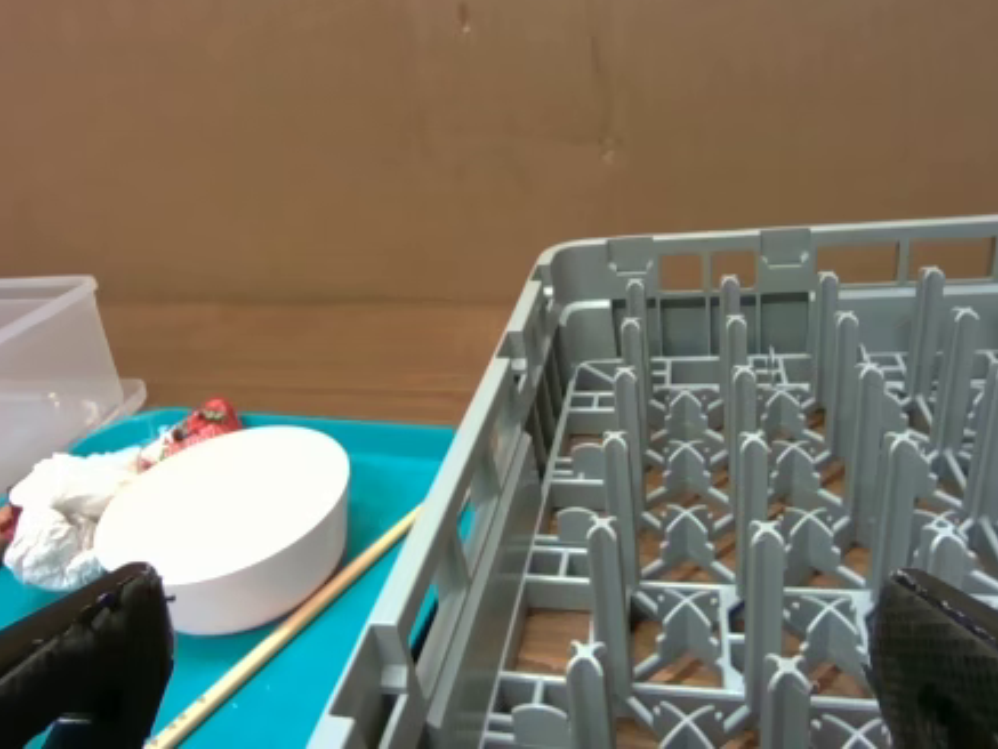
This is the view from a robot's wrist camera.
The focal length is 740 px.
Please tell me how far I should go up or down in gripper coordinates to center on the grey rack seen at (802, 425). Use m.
For the arm to point straight at the grey rack seen at (802, 425), its up/down shift in the gripper's own frame is 0.143 m down.
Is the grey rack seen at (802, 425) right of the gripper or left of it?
Aligning the TCP with the grey rack seen at (802, 425) requires a shift to the right.
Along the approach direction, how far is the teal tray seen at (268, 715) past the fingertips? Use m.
Looking down the gripper's axis, the fingertips are behind the teal tray seen at (268, 715) by 0.135 m.
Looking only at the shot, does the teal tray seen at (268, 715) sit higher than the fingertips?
No.
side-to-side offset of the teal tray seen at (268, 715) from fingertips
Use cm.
The lateral move that lines the hand up with the teal tray seen at (268, 715) is 10.3 cm to the left.
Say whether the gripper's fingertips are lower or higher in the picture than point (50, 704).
The gripper's fingertips are higher in the picture.
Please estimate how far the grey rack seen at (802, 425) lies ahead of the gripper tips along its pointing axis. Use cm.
In the gripper's forward direction, the gap from the tips to the grey rack seen at (802, 425) measures 27.9 cm.
